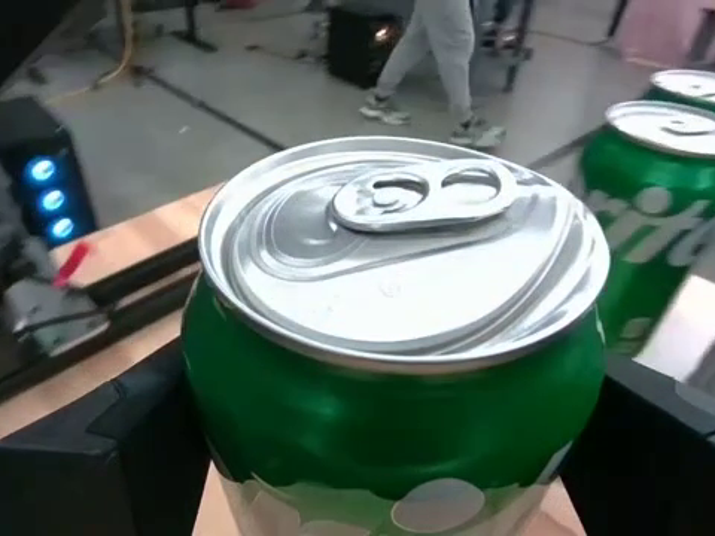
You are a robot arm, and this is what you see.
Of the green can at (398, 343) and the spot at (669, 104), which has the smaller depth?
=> The green can at (398, 343)
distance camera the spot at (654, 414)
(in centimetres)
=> 6.9 centimetres
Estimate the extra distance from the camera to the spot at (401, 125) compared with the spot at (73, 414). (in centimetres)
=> 278.3 centimetres
